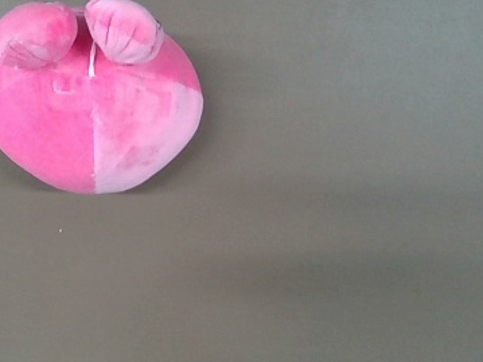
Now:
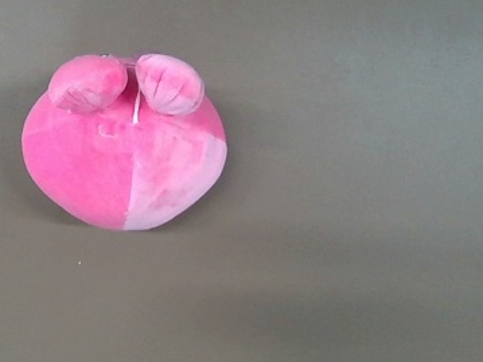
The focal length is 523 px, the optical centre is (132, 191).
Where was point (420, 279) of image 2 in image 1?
[423, 226]
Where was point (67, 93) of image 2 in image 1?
[9, 47]
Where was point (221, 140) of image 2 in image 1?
[194, 90]
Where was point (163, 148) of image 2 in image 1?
[125, 102]
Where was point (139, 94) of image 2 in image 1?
[93, 44]
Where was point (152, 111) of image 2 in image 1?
[109, 61]
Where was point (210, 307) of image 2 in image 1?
[200, 269]
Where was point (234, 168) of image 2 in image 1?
[216, 120]
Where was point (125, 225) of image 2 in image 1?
[97, 188]
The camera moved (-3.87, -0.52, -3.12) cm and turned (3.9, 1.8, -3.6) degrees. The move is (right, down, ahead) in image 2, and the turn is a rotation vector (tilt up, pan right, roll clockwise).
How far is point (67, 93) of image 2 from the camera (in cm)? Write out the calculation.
Match in image 1: (9, 47)
Lens distortion: small
Without the rotation = (9, 47) rotated by (-3.9, -1.8, 3.6) degrees = (2, 76)
Disparity in x = 2 - 67 = -65 px
Pixels from centre = 2 - 132 = -130 px
Depth = (focal length × move right - pixels from centre × move ahead) / disparity = (523 × (-3.87) - (-130) × (-3.12)) / (-65) = (-2024.01 - 405.6) / (-65) = -2429.61 / (-65) = 37.4 cm
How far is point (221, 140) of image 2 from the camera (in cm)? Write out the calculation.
Match in image 1: (194, 90)
Lens distortion: small
Without the rotation = (194, 90) rotated by (-3.9, -1.8, 3.6) degrees = (182, 130)
Disparity in x = 182 - 221 = -39 px
Pixels from centre = 182 - 132 = 50 px
Depth = (focal length × move right - pixels from centre × move ahead) / disparity = (523 × (-3.87) - 50 × (-3.12)) / (-39) = (-2024.01 - (-156)) / (-39) = -1868.01 / (-39) = 47.9 cm
